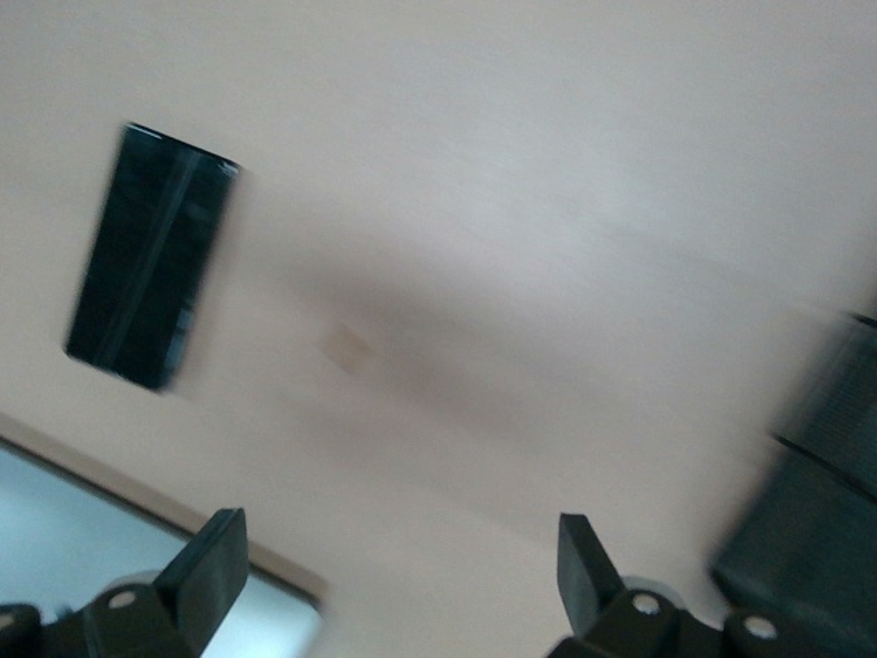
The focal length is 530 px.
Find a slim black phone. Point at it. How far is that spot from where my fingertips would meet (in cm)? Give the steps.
Where the fingertips would meet: at (407, 524), depth ≈ 16.4 cm
Slim black phone: at (171, 185), depth ≈ 32.9 cm
Forward = object depth − fingertip depth = 32.9 − 16.4 = 16.5 cm
Right of the fingertips ≈ -15.8 cm
Down from the fingertips ≈ -15.1 cm
Straight-line distance = √(forward² + right² + down²) = √(16.5² + (-15.8)² + (-15.1)²) = 27.4 cm
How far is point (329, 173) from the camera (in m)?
0.33
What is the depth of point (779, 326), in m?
0.33
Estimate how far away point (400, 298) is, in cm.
33.8
